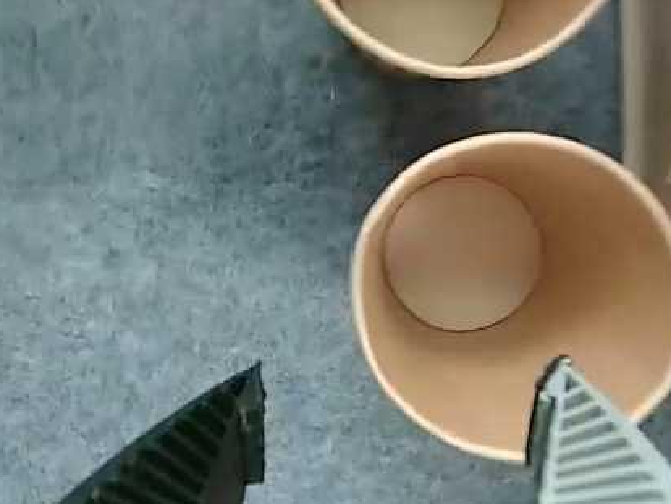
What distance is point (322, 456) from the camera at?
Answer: Roughly 10.1 in from the viewpoint.
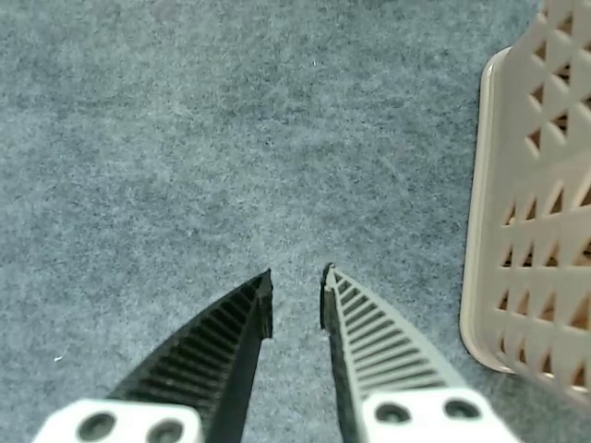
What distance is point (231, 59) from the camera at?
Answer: Roughly 7.9 in from the viewpoint.
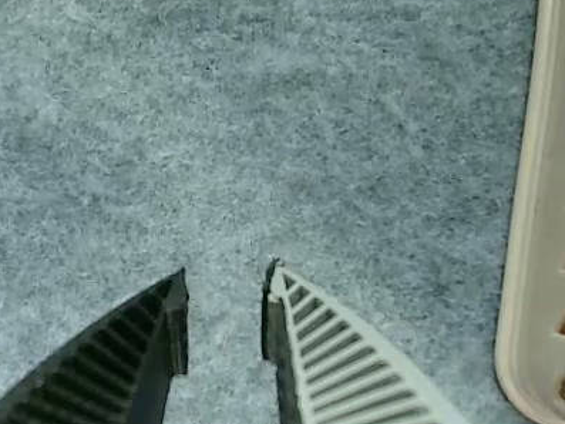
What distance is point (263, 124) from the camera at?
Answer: Roughly 7.6 in from the viewpoint.
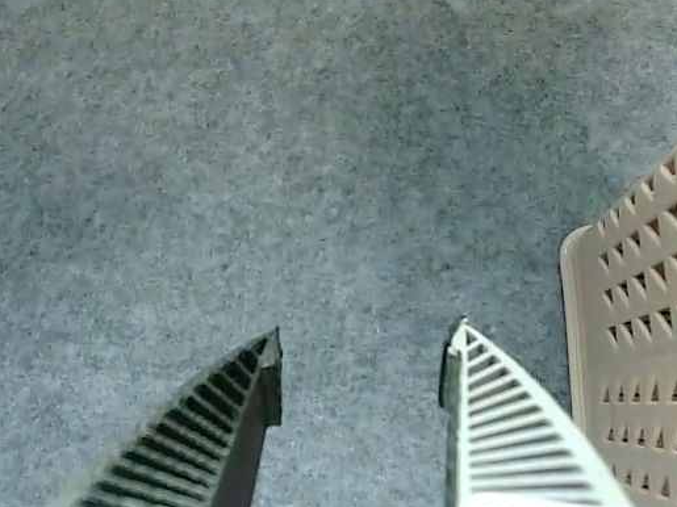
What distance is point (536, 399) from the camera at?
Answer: Roughly 4.1 in from the viewpoint.
